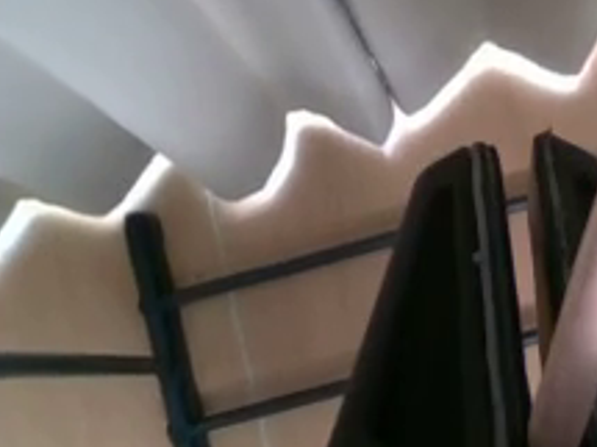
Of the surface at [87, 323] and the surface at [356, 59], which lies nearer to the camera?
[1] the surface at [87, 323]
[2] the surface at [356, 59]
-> 2
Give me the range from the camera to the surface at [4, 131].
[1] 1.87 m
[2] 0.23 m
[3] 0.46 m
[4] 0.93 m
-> 4
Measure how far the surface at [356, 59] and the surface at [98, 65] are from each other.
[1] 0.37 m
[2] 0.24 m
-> 2
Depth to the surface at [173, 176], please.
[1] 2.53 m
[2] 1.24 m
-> 2
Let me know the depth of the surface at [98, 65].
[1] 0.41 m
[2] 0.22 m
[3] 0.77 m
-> 3
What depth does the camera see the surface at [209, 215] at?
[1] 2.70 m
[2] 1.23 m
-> 2
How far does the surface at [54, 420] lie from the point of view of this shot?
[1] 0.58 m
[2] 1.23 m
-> 2
